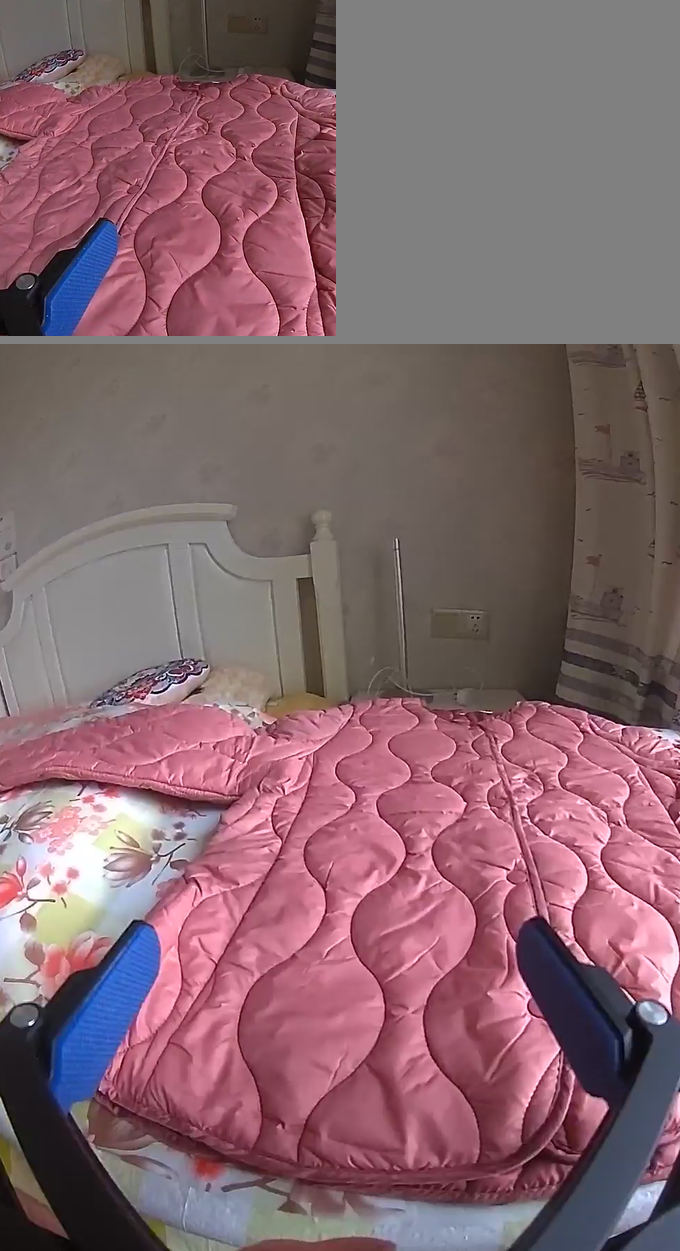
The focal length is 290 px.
depth excess of the point at (x=279, y=45) over the point at (x=86, y=277): 1060 millimeters
estimated depth of the point at (x=160, y=4): 1152 millimeters
the point at (x=139, y=125) / the point at (x=279, y=45) distance: 980 millimeters
distance camera to the point at (x=139, y=125): 488 millimeters
